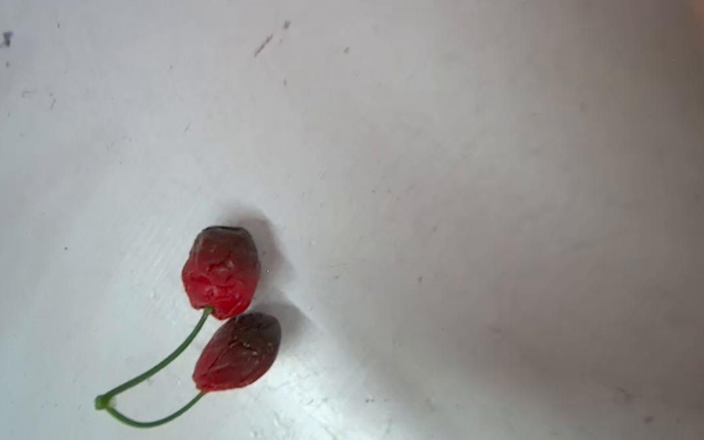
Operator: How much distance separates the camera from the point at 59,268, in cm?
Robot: 18.0 centimeters
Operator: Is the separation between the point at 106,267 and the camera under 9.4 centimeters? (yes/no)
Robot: no
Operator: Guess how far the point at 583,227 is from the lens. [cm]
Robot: 14.6 centimeters
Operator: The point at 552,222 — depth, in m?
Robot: 0.147 meters
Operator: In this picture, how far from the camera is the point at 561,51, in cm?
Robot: 14.9 centimeters
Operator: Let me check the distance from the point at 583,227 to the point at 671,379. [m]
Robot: 0.048 meters
